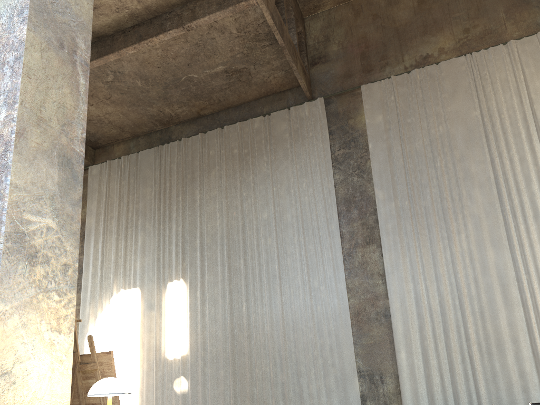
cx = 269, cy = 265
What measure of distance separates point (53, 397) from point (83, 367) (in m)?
0.67

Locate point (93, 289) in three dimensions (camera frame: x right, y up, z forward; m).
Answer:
(-5.08, -0.69, 13.34)

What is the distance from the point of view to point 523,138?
9.96 meters

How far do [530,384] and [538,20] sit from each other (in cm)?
820

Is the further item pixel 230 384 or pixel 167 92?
pixel 167 92

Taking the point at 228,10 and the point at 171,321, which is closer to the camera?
the point at 228,10

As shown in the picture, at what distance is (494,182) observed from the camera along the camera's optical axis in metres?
9.98

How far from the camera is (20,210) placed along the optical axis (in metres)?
2.87

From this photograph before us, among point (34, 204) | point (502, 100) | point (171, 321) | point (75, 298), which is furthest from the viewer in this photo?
point (171, 321)

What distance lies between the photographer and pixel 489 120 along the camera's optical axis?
1036 centimetres

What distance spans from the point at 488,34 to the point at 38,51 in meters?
11.1

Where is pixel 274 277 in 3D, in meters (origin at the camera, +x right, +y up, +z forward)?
(0.11, -0.29, 11.34)

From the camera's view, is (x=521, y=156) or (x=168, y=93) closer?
(x=521, y=156)

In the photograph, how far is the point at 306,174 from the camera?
11.7m

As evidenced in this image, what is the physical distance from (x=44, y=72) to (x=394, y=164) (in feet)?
29.5

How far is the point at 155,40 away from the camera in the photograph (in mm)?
10058

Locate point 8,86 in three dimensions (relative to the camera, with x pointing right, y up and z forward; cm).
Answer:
(-174, 119, 307)

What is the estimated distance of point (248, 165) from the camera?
12.4m

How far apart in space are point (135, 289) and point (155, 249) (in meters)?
1.23

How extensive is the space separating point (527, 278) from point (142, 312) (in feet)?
30.3

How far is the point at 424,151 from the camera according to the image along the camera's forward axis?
10.7m

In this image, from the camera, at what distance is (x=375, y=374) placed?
1002cm

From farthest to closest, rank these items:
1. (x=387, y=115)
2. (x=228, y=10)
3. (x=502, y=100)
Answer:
(x=387, y=115), (x=502, y=100), (x=228, y=10)
